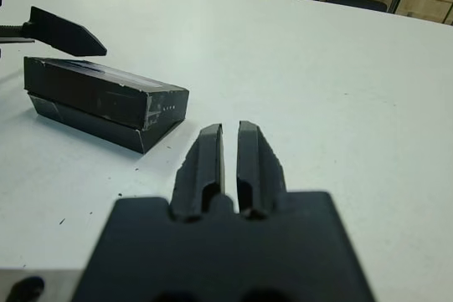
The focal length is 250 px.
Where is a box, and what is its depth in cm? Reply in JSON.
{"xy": [84, 122], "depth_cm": 18.0}
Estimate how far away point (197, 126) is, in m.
0.200
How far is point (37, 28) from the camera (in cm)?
21.6
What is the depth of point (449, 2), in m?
1.669
